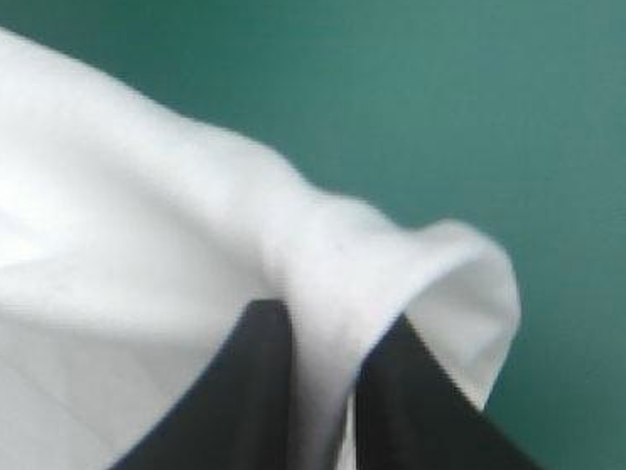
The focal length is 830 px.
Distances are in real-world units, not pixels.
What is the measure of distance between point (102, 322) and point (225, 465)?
0.376 feet

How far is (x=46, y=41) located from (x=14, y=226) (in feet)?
0.218

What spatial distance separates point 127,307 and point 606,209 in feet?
0.388

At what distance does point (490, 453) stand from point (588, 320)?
0.439 ft

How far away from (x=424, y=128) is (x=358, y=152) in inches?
0.72

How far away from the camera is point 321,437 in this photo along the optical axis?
0.110m

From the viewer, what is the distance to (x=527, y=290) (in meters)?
0.209

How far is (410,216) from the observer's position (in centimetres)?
21.5

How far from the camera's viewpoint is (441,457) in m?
0.082

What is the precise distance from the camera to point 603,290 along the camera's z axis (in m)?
0.207

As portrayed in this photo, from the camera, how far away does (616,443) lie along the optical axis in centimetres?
20.4

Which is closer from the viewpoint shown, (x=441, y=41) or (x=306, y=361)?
(x=306, y=361)

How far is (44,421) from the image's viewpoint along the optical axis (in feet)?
0.662

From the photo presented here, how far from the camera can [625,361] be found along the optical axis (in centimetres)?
20.5

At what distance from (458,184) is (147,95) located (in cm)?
8.7

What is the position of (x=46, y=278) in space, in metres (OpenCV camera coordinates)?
(-0.060, 0.010, 0.189)

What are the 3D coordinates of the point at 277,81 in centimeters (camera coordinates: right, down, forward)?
(-1.0, -4.1, 22.2)

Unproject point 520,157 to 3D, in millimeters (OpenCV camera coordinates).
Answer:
(53, -20, 213)

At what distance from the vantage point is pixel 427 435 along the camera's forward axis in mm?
86

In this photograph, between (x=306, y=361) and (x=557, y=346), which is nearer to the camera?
(x=306, y=361)
